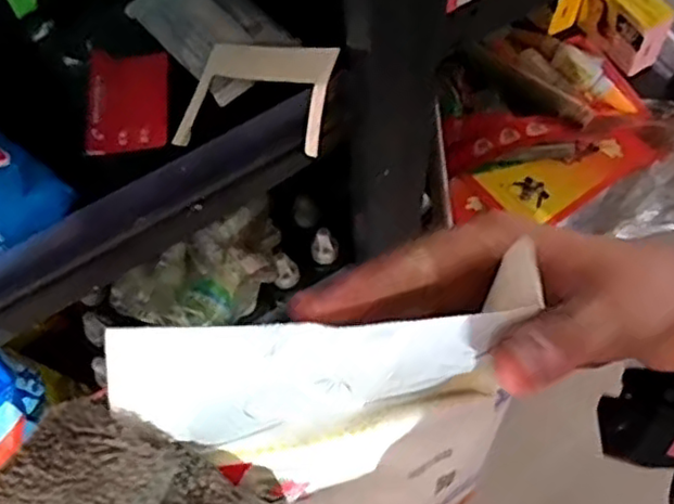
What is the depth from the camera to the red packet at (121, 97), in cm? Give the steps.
Opposite edges: (100, 50), (100, 155)
Physical size parallel to the image plane ≈ 7.2 cm
Size in the image = 155 − 50 = 105 px
Focal length ≈ 710 px
Distance = focal length × physical size / size in the image = 710 × 7.2 / 105 = 48.7 cm
